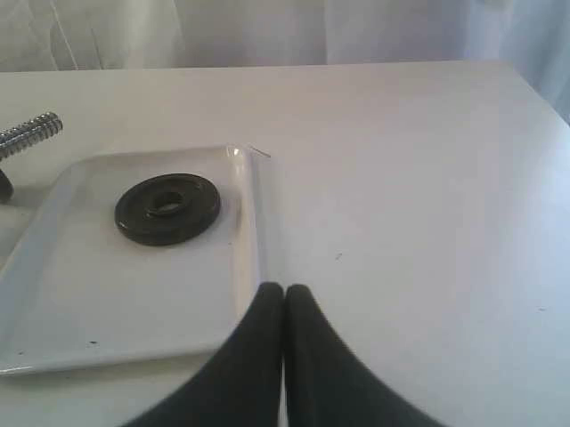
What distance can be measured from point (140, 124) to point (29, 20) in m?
0.298

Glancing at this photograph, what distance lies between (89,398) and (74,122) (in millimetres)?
431

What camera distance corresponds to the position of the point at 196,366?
0.291 m

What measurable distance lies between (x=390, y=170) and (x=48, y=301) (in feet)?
1.086

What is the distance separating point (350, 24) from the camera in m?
0.693

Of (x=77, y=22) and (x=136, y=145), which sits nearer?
(x=136, y=145)

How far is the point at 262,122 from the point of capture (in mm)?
565

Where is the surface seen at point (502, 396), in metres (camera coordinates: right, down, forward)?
(0.128, 0.118, 0.259)

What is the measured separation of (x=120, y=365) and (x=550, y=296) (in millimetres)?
301

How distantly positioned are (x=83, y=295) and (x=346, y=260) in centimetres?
21.0

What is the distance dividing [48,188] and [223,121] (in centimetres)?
21.9

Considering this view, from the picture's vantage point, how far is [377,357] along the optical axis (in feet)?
0.936

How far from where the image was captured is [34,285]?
36.0cm

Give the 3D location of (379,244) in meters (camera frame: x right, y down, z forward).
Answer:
(0.080, 0.042, 0.368)

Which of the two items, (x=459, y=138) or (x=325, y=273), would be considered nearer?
(x=325, y=273)

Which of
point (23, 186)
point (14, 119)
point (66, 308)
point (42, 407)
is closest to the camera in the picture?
point (42, 407)

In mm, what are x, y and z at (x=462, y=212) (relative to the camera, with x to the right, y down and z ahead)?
(159, 16, 393)

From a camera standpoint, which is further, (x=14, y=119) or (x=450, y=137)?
(x=14, y=119)

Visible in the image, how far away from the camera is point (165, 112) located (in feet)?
1.999

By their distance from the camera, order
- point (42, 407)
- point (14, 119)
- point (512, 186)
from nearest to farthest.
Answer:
point (42, 407) < point (512, 186) < point (14, 119)

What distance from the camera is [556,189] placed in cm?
40.9

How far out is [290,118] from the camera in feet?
1.854

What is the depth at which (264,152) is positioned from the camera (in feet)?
1.650
